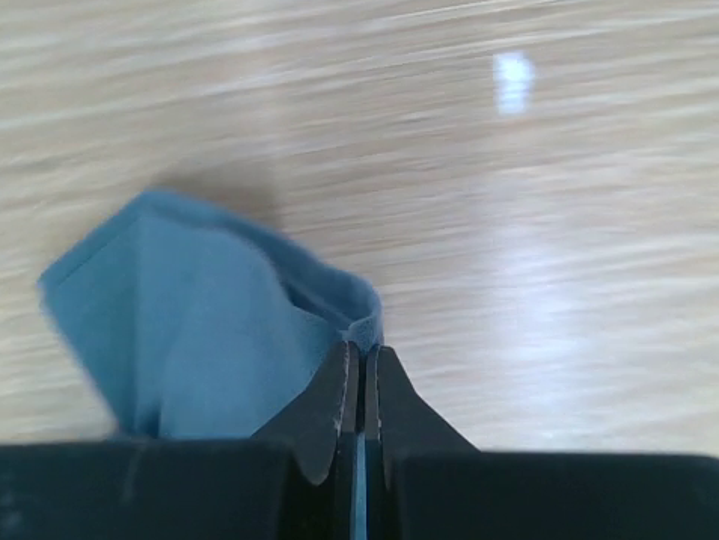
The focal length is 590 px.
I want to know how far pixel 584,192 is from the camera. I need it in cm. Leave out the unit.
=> 28.5
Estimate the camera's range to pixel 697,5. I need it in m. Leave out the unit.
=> 0.273
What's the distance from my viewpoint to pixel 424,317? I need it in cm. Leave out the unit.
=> 29.5
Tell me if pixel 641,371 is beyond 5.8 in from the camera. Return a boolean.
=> True
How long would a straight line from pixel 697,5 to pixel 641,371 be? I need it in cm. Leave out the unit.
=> 17.8
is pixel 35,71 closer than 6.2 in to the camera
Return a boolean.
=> False
